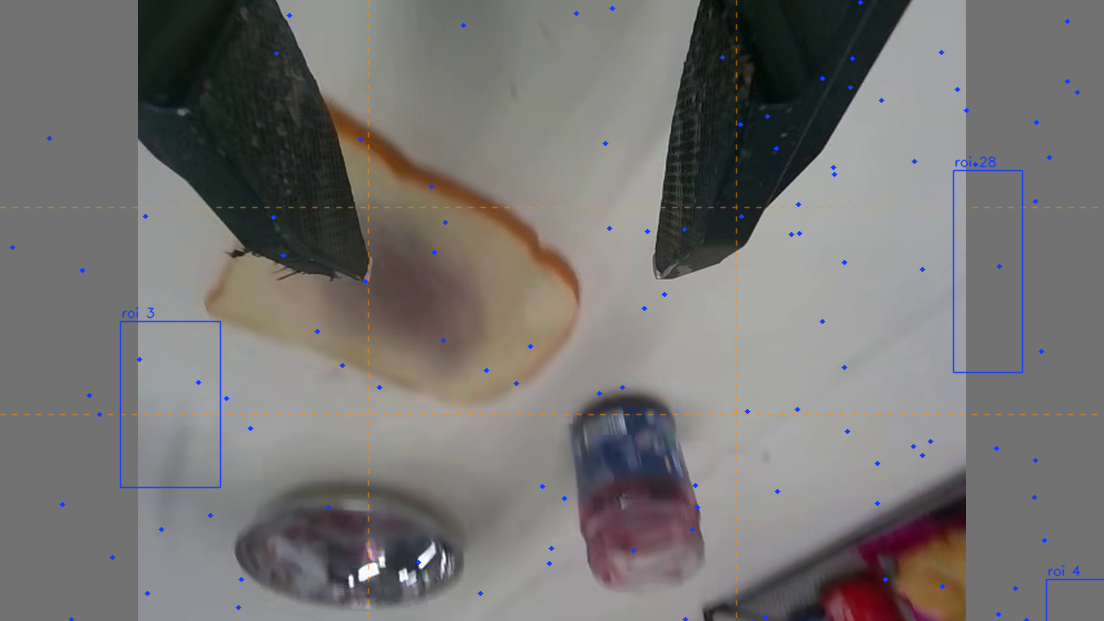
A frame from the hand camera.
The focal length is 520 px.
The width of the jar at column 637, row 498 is 0.053 m.
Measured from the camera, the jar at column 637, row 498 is 0.224 m away.
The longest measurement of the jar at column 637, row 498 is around 0.090 m.
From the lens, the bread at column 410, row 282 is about 0.205 m away.
